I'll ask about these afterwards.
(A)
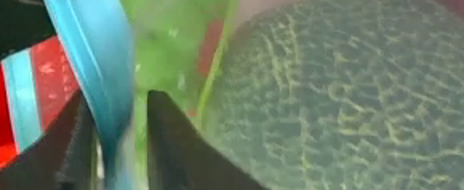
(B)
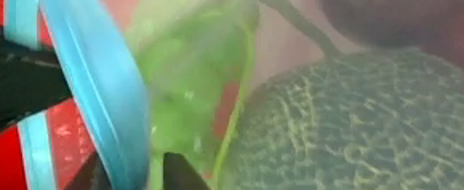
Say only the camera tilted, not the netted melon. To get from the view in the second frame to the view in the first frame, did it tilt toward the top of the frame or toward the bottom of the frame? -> toward the bottom of the frame
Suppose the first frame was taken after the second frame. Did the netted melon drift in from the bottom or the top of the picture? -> the bottom
